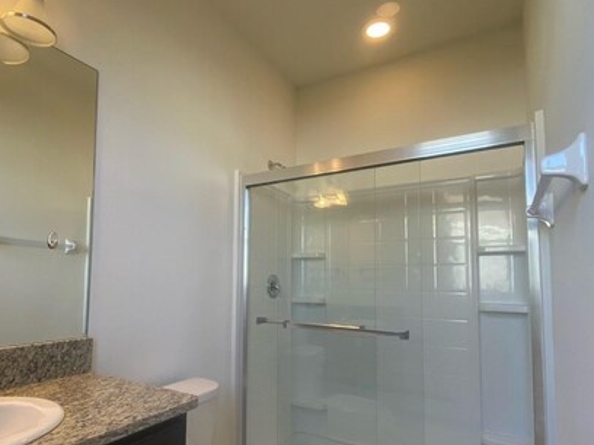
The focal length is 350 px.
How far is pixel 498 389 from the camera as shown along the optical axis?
209cm

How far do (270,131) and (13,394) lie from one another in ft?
6.92

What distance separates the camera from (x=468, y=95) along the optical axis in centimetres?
246

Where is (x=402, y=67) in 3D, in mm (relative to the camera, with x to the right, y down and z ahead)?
(663, -1012, 2628)

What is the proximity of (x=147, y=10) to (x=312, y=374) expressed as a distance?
7.39 feet

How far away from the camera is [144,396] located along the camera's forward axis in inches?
36.2

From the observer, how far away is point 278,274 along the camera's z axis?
2350 millimetres

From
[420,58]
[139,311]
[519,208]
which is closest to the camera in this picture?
[139,311]

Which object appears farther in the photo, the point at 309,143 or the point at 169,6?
the point at 309,143

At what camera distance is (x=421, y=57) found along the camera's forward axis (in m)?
2.59

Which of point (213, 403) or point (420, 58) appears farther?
point (420, 58)

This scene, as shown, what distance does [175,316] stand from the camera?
159 centimetres

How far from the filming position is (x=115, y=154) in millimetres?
1400

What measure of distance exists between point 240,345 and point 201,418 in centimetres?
64

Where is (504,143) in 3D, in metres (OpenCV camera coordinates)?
(0.83, -0.31, 1.66)

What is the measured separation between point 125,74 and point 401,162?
1.34m

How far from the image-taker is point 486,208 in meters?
2.26

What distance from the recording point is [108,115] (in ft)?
4.57

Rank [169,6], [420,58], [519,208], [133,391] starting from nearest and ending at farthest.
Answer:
1. [133,391]
2. [169,6]
3. [519,208]
4. [420,58]

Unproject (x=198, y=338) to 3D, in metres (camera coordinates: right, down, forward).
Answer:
(-0.52, 0.60, 1.73)

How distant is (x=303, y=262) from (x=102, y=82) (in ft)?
5.23

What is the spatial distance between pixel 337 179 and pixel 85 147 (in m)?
1.47
